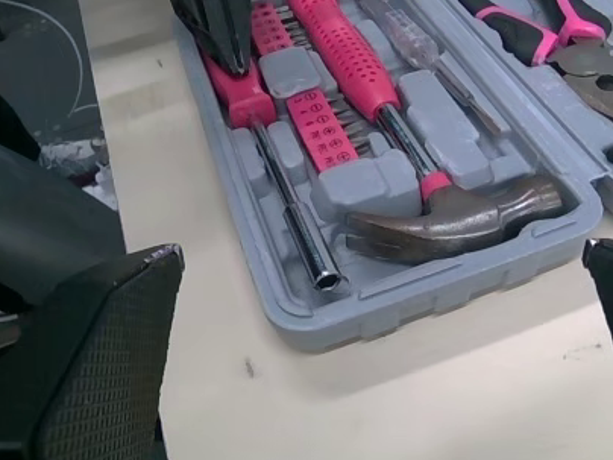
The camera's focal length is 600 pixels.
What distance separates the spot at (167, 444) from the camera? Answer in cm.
18.3 centimeters.
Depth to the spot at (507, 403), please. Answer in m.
0.178 meters.
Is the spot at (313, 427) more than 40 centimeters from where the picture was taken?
No.
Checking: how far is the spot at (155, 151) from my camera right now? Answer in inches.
10.4 inches.
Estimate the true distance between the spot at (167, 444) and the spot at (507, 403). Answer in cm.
10.2 centimeters.
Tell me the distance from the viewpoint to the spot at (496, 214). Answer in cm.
20.3 centimeters.
